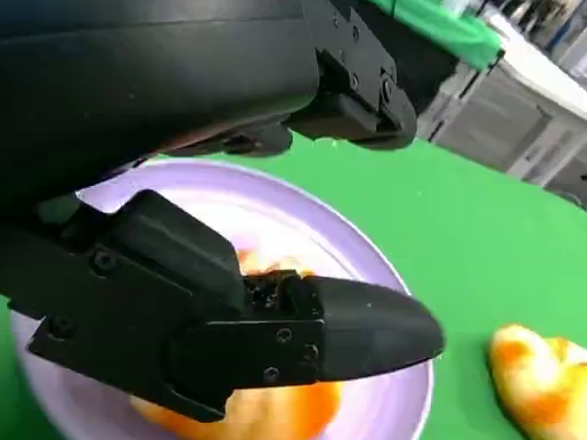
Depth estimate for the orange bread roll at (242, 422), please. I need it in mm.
158 mm
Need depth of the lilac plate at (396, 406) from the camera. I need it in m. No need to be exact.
0.21 m
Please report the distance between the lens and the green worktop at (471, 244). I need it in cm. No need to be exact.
40 cm
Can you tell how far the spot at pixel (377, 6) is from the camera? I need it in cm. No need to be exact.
83 cm
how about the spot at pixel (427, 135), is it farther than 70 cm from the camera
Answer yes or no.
yes
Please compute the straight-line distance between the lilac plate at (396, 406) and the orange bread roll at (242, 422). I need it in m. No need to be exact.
0.09 m
